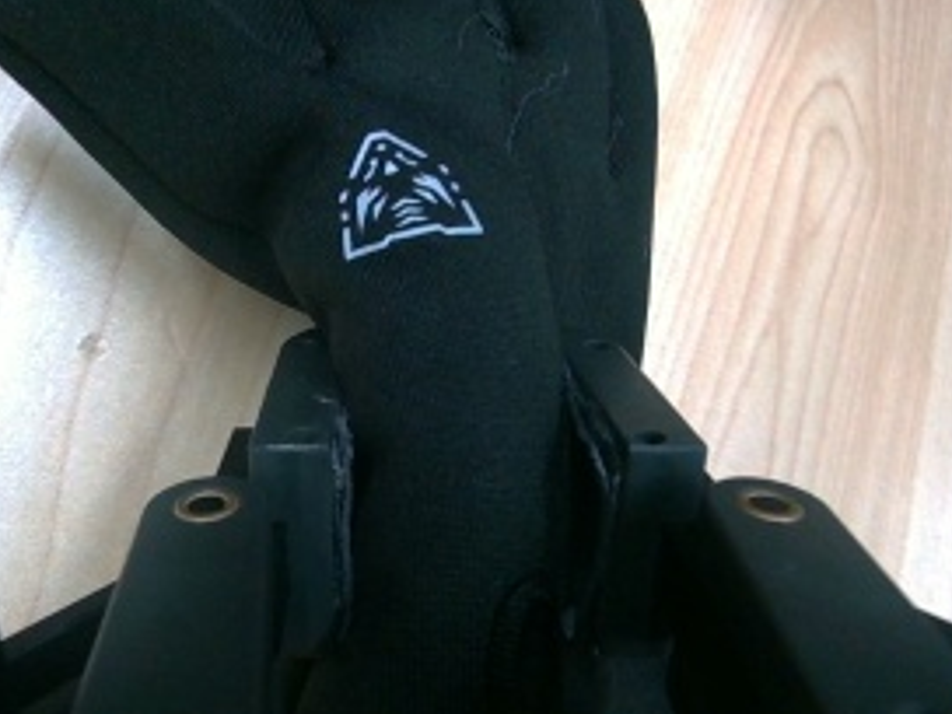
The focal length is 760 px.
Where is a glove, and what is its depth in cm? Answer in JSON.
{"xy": [383, 138], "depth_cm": 9.4}
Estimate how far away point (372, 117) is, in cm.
9.6
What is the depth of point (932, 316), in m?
0.17
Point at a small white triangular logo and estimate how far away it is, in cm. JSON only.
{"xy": [404, 201], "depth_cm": 9.2}
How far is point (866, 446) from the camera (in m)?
0.15
